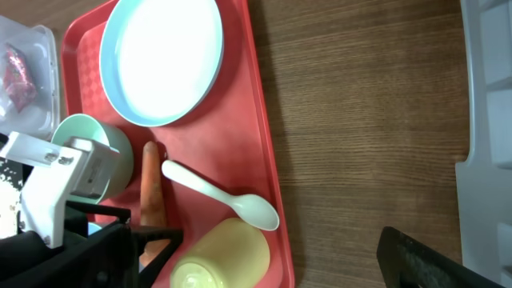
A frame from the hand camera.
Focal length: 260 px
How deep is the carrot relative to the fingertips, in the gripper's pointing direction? 0.163 metres
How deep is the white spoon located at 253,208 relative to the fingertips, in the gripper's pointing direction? 0.143 metres
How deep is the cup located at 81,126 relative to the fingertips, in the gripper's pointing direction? 0.241 metres
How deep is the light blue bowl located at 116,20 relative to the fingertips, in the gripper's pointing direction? 0.299 metres
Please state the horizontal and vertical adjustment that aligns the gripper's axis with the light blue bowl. 0.181 metres to the left and 0.078 metres up
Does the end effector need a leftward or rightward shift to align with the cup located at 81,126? left
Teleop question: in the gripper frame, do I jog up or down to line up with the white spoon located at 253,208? down
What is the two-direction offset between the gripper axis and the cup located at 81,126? 0.226 metres to the left and 0.049 metres down
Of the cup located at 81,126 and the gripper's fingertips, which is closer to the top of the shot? the cup located at 81,126
